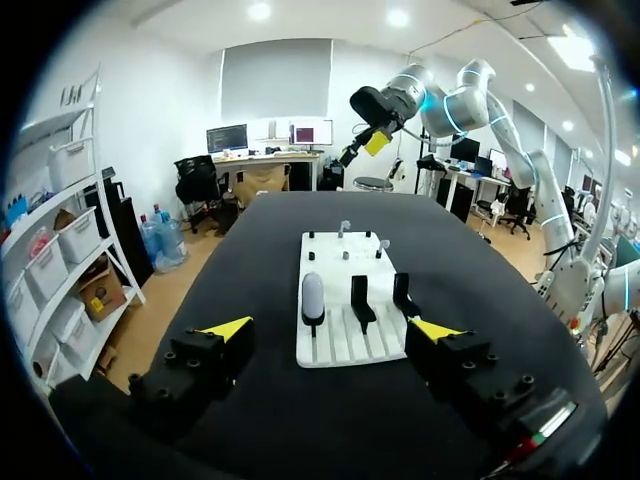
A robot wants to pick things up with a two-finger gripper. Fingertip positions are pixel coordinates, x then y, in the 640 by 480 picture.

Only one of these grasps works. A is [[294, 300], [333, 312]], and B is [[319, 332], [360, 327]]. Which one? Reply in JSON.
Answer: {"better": "A", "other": "finger_hits_object"}

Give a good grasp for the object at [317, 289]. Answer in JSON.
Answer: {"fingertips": [[293, 306], [333, 307]]}

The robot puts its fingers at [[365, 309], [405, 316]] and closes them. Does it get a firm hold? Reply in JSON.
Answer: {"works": false, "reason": "finger_hits_object"}

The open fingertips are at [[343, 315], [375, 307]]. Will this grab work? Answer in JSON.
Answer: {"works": true}

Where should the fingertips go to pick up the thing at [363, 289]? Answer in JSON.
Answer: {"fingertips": [[343, 310], [375, 308]]}

